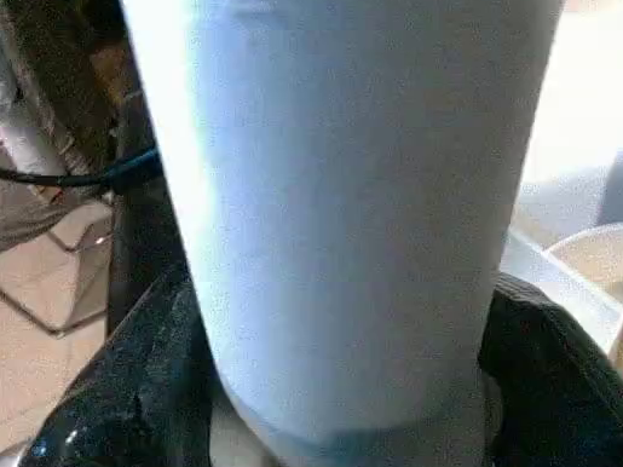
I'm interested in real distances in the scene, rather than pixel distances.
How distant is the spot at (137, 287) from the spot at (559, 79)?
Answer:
About 11.5 inches.
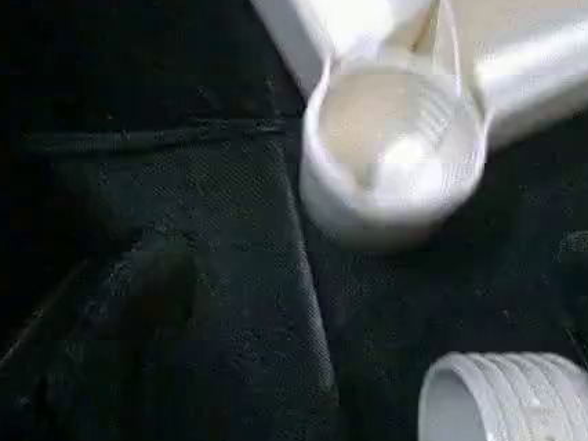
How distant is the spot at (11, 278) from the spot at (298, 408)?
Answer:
About 3.9 inches.
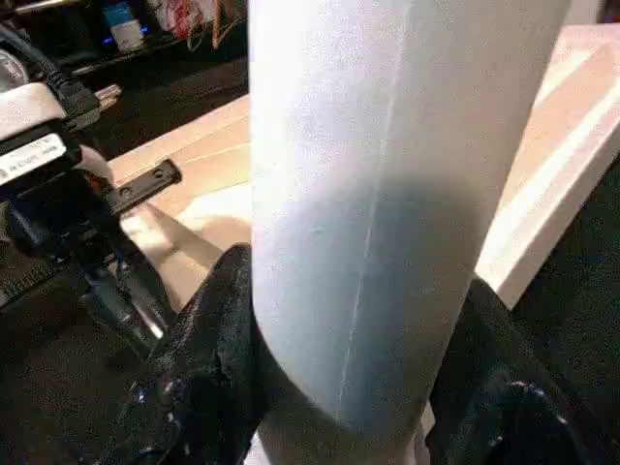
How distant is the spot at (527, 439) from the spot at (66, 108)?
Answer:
About 9.1 inches.
